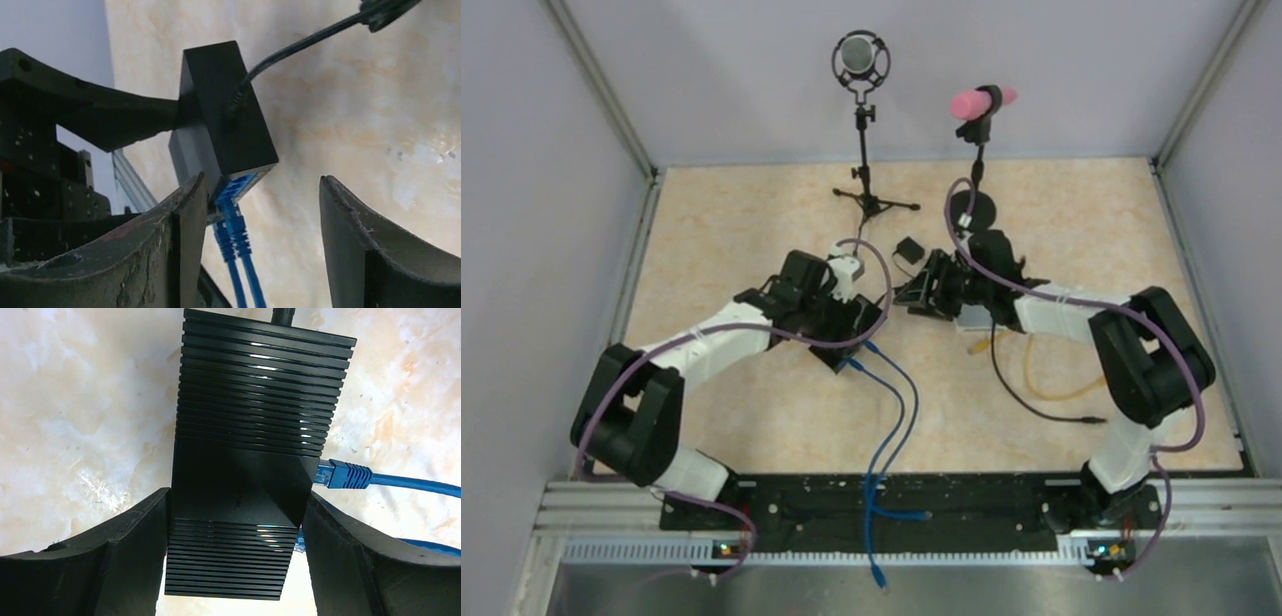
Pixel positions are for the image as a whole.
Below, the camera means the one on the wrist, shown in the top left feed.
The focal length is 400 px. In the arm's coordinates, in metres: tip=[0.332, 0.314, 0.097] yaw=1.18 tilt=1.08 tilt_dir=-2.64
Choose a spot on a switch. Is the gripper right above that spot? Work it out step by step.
Switch: at (219, 118)
Where the gripper would land: (402, 146)
Offset right in the image ~ -0.048 m
Offset up in the image ~ 0.014 m
Image right, in the arm's axes = (cos(yaw), sin(yaw)) = (cos(1.18), sin(1.18)) = (0.381, 0.925)
Image up, in the arm's axes = (-sin(yaw), cos(yaw)) = (-0.925, 0.381)
Move = offset right * image right + offset up * image up = -0.048 * (0.381, 0.925) + 0.014 * (-0.925, 0.381) = (-0.031, -0.039) m
Target = tip + move = (0.332, 0.314) + (-0.031, -0.039) = (0.301, 0.275) m
Length of the move = sqrt((-0.031)**2 + (-0.039)**2) = 0.050 m
Lined up (within 0.02 m)? 0.050 >= 0.02, so no
